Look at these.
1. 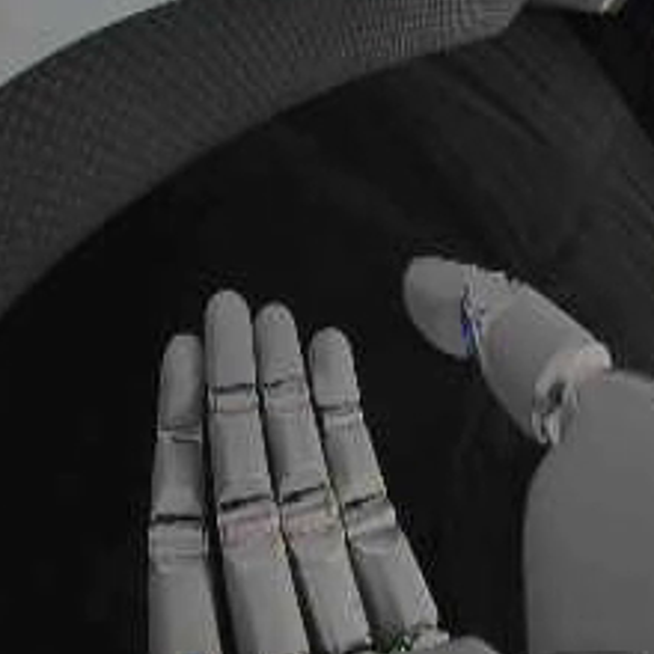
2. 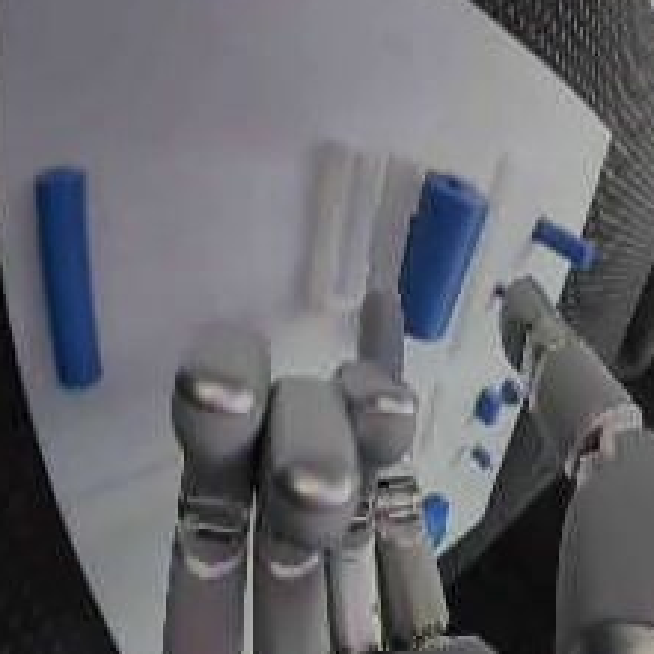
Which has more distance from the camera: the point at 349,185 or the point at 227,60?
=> point at 349,185
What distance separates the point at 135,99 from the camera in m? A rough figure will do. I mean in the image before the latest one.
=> 0.22
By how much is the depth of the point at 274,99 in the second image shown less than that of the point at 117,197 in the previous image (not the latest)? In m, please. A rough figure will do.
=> 0.12
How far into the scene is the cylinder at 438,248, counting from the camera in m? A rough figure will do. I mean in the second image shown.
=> 0.17
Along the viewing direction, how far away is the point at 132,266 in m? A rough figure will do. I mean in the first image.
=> 0.26
